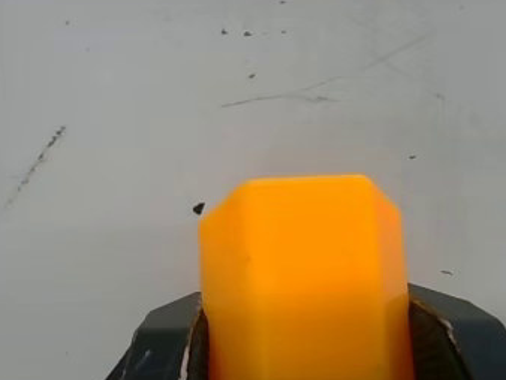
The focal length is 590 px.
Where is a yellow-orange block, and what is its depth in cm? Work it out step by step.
Location: (300, 253)
Endpoints: (202, 296), (407, 284)
Apparent size = √((407 - 202)² + (296 - 284)²) = 205 px
Physical size ≈ 3.0 cm
Depth = focal length × physical size / apparent size = 590 × 3.0 / 205 = 8.6 cm
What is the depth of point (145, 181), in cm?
11.0
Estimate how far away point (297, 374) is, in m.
0.077
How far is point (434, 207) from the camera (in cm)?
10.9
